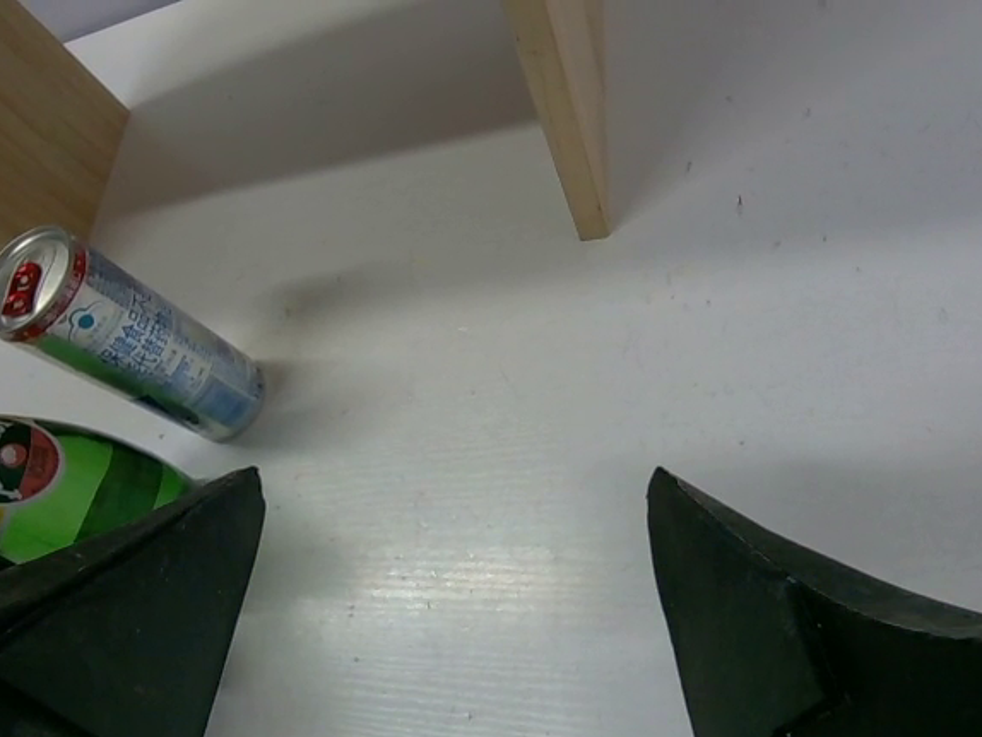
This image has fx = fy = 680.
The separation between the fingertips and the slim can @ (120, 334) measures 213 millimetres.
